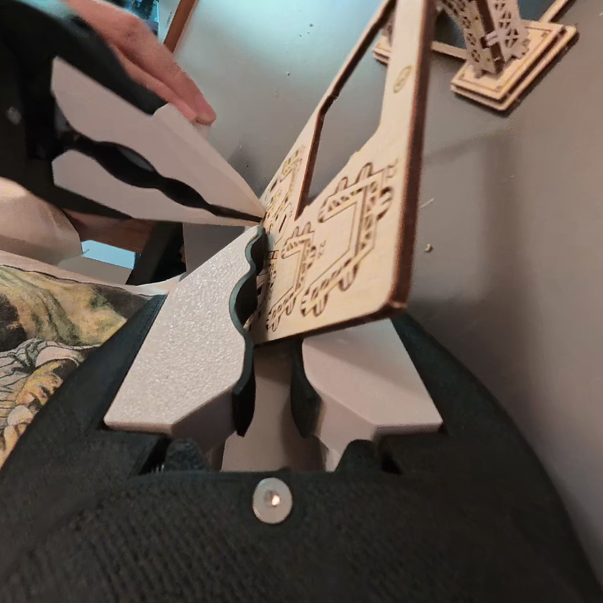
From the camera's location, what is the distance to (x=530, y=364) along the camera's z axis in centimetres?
9.3

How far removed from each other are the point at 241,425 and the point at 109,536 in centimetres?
3.5

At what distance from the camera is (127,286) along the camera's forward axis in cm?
34.0

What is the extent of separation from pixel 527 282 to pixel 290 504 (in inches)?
3.23

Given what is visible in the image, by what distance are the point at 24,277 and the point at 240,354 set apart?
29.1 centimetres

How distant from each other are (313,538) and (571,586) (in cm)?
3.4

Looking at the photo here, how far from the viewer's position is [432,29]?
0.06 meters

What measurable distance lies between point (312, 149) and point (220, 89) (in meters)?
0.29

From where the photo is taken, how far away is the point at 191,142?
0.14 m

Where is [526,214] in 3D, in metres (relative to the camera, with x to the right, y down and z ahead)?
(0.062, -0.025, 0.099)

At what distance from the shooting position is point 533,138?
3.96 inches

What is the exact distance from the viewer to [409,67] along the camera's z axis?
0.190 ft

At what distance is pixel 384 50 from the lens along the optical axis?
0.476 feet

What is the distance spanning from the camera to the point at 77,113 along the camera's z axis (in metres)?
0.13

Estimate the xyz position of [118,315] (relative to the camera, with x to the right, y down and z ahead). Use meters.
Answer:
(-0.165, 0.010, 0.298)

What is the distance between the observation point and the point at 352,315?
0.06 metres

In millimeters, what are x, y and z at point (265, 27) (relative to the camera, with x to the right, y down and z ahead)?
(-32, -245, 275)

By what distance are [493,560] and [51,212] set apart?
1.248ft
